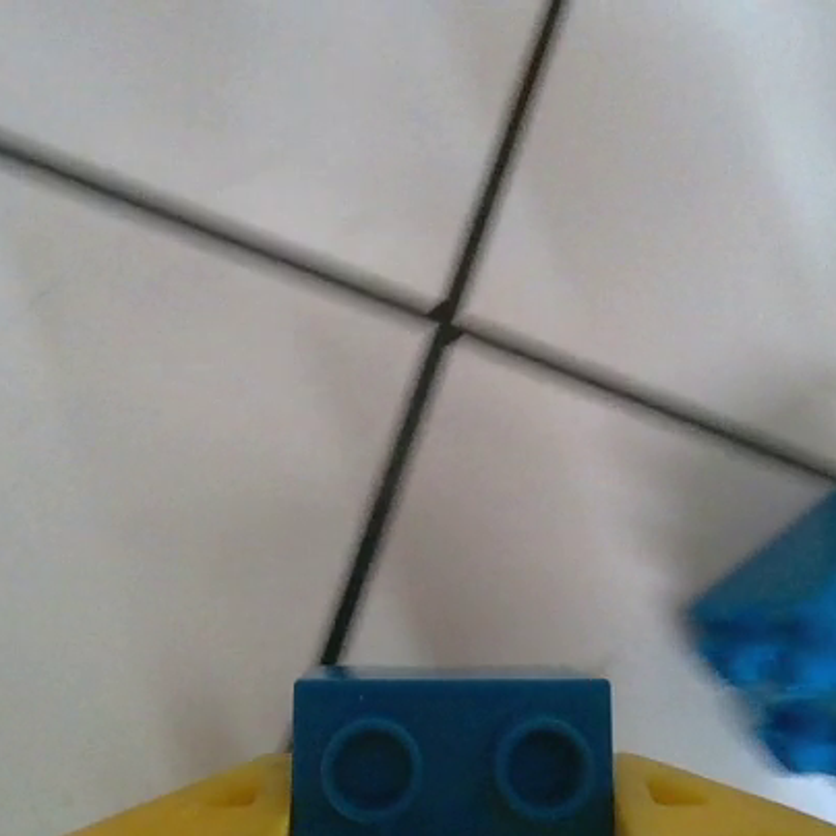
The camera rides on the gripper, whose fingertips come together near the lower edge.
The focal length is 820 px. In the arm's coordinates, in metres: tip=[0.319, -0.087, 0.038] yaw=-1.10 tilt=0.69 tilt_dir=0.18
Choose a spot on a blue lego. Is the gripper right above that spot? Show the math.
Blue lego: at (452, 832)
Spot straight below the gripper: (434, 799)
Error right in the image ≈ -0.002 m
Error up in the image ≈ -0.001 m
Image right, in the arm's axes = (cos(yaw), sin(yaw)) = (cos(-1.10), sin(-1.10)) = (0.454, -0.891)
Image up, in the arm's axes = (-sin(yaw), cos(yaw)) = (0.891, 0.454)
Move = error right × image right + error up × image up = -0.002 × (0.454, -0.891) + (-0.001) × (0.891, 0.454) = (-0.002, 0.001) m
New position = tip + move = (0.319, -0.087) + (-0.002, 0.001) = (0.317, -0.086) m
Length of the move = √((-0.002)² + 0.001²) = 0.002 m
Lined up (within 0.02 m)? 0.002 < 0.02, so yes
